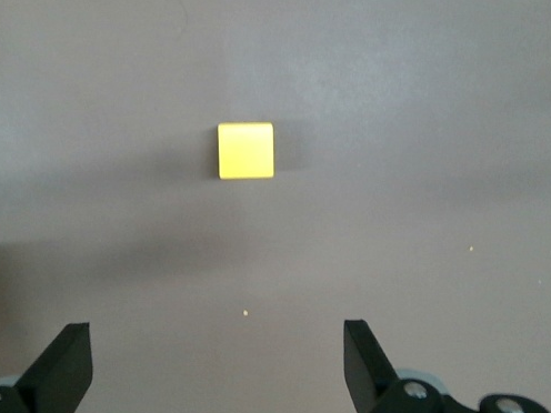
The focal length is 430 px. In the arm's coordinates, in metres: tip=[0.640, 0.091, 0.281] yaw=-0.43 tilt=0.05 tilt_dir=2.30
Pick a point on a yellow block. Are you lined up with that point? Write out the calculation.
Yellow block: at (244, 142)
Spot straight below the gripper: (244, 203)
Error right in the image: about 0.003 m
Error up in the image: about 0.064 m
Image right, in the arm's axes = (cos(yaw), sin(yaw)) = (cos(-0.43), sin(-0.43)) = (0.909, -0.417)
Image up, in the arm's axes = (-sin(yaw), cos(yaw)) = (0.417, 0.909)
Move = error right * image right + error up * image up = 0.003 * (0.909, -0.417) + 0.064 * (0.417, 0.909) = (0.029, 0.057) m
Target = tip + move = (0.640, 0.091) + (0.029, 0.057) = (0.669, 0.148) m
Length of the move = sqrt(0.029^2 + 0.057^2) = 0.064 m
Lined up (within 0.02 m)? 0.064 >= 0.02, so no
